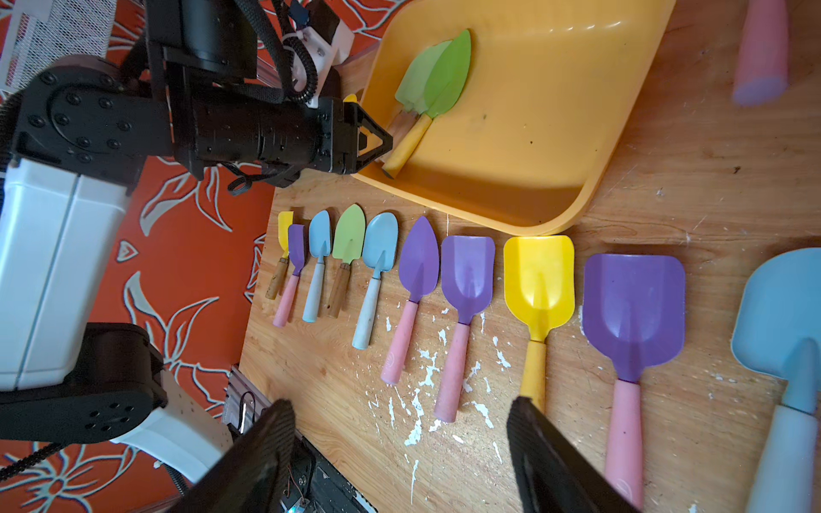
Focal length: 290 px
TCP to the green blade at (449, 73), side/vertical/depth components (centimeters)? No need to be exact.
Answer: right 6 cm; up 12 cm; forward 42 cm
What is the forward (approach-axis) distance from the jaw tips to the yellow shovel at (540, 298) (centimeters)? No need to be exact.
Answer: approximately 19 cm
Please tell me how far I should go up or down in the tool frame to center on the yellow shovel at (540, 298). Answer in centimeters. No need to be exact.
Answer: down 9 cm
